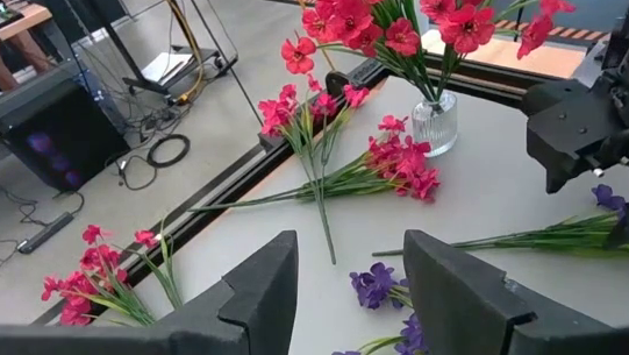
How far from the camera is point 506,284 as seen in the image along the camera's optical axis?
70 millimetres

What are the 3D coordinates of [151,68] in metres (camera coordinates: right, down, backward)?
(-1.267, -0.850, -2.941)

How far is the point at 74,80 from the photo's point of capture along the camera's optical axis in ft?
7.297

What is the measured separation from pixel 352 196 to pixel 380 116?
0.167 metres

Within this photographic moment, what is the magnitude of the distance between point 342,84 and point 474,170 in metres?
0.275

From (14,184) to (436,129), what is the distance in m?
3.034

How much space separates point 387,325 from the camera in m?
0.374

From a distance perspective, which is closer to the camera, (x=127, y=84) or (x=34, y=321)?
(x=34, y=321)

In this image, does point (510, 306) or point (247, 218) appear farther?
point (247, 218)

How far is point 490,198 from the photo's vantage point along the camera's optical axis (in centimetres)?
45.0

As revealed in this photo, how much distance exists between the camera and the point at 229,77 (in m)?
2.853

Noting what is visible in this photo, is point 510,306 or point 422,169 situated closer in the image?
point 510,306

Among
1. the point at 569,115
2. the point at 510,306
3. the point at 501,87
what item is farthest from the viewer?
the point at 501,87

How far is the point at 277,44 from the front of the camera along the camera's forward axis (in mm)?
3025

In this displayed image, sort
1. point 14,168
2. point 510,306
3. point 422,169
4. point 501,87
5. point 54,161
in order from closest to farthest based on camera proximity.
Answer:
1. point 510,306
2. point 422,169
3. point 501,87
4. point 54,161
5. point 14,168

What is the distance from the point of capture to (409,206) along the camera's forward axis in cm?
47.3

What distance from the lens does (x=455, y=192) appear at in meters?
0.471

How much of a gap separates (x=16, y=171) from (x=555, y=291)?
10.850ft

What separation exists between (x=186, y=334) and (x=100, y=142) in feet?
8.768

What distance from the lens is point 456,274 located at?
0.247ft

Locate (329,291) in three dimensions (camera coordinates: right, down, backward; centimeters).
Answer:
(1.7, 12.8, -42.0)

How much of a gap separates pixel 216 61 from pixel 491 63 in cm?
265.6

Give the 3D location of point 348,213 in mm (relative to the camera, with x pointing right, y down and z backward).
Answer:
(44, 47, -492)
